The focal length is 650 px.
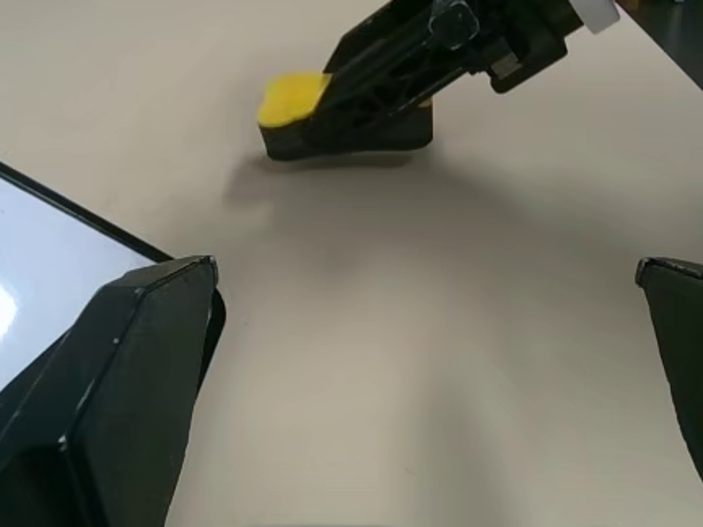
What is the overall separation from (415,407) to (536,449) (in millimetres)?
35

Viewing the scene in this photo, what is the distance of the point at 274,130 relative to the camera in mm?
254

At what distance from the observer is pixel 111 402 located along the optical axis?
6.6cm

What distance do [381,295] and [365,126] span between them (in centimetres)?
6.5

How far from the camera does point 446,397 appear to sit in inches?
7.41

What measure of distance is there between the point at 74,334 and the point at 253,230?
19.6cm

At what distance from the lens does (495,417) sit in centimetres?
18.2

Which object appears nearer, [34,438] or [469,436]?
[34,438]

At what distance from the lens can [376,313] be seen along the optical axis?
8.56 inches

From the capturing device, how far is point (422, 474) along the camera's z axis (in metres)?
0.171

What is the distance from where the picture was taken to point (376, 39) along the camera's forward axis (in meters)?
0.249

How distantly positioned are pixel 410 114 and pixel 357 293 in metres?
0.076

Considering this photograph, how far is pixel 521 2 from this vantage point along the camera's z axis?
193 mm

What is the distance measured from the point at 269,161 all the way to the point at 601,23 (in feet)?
0.539

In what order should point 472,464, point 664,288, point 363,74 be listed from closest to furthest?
1. point 664,288
2. point 472,464
3. point 363,74

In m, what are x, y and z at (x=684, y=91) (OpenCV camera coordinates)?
(0.172, -0.089, 0.319)

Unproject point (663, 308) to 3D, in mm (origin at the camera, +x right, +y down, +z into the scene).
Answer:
(47, 7, 95)

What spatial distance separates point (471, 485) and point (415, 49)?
0.133 meters

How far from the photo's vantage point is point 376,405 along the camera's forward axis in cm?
18.9

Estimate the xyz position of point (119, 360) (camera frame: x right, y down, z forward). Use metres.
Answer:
(-0.024, 0.010, 0.068)

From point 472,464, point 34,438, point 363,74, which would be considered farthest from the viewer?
point 363,74

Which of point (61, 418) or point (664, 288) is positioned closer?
point (61, 418)

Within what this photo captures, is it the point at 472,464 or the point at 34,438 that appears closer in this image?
the point at 34,438
